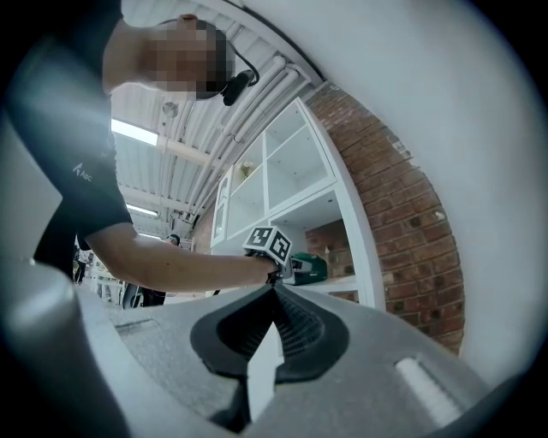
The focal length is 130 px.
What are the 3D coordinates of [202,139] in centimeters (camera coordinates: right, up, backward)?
(-117.5, 125.9, -176.3)

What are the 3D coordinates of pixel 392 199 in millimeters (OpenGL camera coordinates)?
(502, 74, -437)

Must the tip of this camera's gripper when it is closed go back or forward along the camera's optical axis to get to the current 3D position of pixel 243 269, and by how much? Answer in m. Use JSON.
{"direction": "forward", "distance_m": 0.124}

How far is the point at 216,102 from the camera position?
1265 millimetres

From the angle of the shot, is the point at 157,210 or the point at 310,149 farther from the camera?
the point at 157,210

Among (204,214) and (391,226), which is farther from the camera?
(204,214)

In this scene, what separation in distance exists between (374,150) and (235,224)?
94.3 cm

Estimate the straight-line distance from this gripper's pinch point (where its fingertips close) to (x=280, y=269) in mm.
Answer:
179

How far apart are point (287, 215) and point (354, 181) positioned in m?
0.423

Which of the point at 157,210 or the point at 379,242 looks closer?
the point at 379,242

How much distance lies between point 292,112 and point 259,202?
2.191 ft

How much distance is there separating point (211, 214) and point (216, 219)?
1.795m

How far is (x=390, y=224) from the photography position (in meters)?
0.426

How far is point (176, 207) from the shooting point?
3.240 m

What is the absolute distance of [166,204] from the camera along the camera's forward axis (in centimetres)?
302.8

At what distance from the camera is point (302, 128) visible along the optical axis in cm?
48.5

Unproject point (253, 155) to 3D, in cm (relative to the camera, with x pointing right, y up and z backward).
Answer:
(-16.8, 48.0, -94.0)

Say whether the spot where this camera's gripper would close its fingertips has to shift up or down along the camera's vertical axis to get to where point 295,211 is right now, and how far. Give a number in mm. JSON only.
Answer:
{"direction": "up", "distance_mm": 71}

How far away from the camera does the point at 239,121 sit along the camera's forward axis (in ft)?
4.272

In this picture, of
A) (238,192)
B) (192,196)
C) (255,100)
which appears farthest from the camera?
(192,196)

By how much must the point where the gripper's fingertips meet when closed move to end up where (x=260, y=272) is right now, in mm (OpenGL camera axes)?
(-22, -60, -144)

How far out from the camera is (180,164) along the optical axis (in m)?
2.138

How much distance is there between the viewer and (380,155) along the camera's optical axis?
0.500 meters

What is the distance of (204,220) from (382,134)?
136.75 inches

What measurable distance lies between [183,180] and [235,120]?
7.126 ft

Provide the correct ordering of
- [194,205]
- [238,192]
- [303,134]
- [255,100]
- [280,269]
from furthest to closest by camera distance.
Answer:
[194,205] > [255,100] > [238,192] > [303,134] > [280,269]

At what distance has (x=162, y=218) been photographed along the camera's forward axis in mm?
3614
